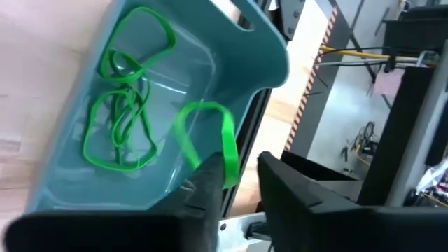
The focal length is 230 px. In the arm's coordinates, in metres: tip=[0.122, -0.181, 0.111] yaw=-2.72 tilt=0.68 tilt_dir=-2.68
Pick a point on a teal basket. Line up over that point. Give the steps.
Teal basket: pixel (105, 174)
Going straight down, the gripper lands at: (146, 110)
Error right in the picture ~ -0.041 m
Error up in the picture ~ -0.050 m
Picture right, in the arm's axes = (cos(yaw), sin(yaw)) = (cos(-2.72), sin(-2.72)) = (-0.912, -0.409)
Picture up, in the arm's axes = (-sin(yaw), cos(yaw)) = (0.409, -0.912)
Move = error right * picture right + error up * picture up = -0.041 * (-0.912, -0.409) + (-0.050) * (0.409, -0.912) = (0.017, 0.062) m
New position = tip + move = (0.122, -0.181) + (0.017, 0.062) = (0.139, -0.119) m
Distance to move = sqrt(0.017**2 + 0.062**2) = 0.064 m
Lined up already (within 0.02 m)? 0.064 >= 0.02, so no
